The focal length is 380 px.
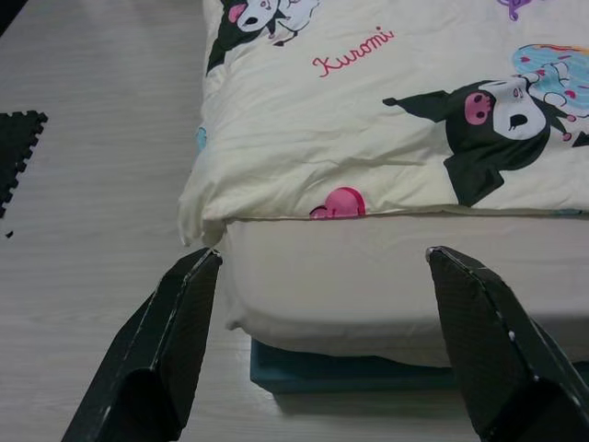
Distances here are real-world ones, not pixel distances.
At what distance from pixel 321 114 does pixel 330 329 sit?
0.260 metres

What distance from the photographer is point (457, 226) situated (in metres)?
0.435

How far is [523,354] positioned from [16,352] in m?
1.027

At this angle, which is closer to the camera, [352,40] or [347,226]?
[347,226]

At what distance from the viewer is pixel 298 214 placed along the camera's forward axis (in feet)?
1.505

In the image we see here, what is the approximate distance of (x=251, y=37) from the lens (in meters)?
0.581

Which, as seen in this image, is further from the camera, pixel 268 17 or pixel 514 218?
pixel 268 17

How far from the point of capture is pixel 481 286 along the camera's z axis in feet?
0.268

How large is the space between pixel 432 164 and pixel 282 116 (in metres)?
0.194

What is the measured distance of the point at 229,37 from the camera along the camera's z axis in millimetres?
605

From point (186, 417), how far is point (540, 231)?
452 mm

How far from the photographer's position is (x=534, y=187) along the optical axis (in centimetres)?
42.8

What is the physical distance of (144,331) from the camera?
72mm

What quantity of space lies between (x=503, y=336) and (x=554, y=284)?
15.62 inches

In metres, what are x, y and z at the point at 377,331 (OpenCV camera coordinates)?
(0.087, 0.116, 0.414)

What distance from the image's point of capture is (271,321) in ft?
1.422

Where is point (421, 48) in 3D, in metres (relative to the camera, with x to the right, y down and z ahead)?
(0.170, -0.246, 0.522)

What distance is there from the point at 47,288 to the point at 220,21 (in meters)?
0.706

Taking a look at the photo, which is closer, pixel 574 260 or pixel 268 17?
pixel 574 260

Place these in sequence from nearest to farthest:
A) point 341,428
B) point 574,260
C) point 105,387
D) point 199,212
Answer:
point 105,387
point 574,260
point 199,212
point 341,428

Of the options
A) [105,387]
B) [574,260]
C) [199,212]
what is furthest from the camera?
[199,212]

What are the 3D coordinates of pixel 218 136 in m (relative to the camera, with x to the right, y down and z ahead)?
(-0.106, -0.118, 0.500)

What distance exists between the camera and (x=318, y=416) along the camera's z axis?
76.1cm
